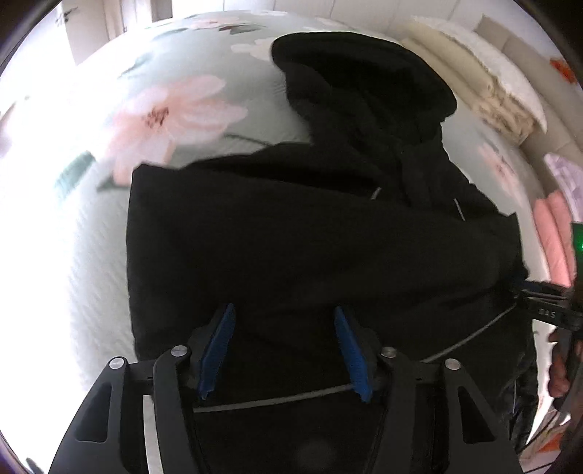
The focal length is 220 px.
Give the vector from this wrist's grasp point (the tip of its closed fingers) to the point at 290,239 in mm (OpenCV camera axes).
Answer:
(1, -39, 1)

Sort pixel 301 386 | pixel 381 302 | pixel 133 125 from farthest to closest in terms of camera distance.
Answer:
pixel 133 125 → pixel 381 302 → pixel 301 386

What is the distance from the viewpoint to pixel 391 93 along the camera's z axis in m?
0.240

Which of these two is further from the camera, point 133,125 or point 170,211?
point 133,125

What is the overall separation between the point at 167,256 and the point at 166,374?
8.2 cm

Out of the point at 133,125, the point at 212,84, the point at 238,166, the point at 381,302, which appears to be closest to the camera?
the point at 381,302

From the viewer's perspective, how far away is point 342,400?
109 millimetres

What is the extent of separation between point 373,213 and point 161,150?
0.206 m

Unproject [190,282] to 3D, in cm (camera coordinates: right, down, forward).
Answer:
(-5.8, 2.0, 12.2)

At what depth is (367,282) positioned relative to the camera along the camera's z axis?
131 mm

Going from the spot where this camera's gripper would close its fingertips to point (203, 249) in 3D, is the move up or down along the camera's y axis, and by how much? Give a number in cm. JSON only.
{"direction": "up", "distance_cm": 3.3}

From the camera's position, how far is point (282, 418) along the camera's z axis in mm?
103

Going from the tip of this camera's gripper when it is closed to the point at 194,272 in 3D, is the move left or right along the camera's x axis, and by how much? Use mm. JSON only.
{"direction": "left", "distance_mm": 56}

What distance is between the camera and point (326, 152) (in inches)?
6.80

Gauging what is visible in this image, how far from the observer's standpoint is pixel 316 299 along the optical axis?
0.128 m

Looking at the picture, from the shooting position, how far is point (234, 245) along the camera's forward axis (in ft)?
0.424

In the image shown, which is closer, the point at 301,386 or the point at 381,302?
the point at 301,386

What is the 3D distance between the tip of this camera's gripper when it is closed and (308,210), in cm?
5.9

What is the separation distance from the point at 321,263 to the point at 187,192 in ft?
0.319

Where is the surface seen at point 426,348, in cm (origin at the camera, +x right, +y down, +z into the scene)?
(9.7, 7.1, 12.6)

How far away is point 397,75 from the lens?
228 millimetres

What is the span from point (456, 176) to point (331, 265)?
0.742 feet

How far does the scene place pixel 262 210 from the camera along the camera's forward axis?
13.5 centimetres

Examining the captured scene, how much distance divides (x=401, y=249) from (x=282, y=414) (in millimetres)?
127

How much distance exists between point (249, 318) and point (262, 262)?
3.3 cm

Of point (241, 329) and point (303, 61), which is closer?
point (241, 329)

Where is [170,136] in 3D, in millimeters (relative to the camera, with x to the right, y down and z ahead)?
(-127, -117, 197)
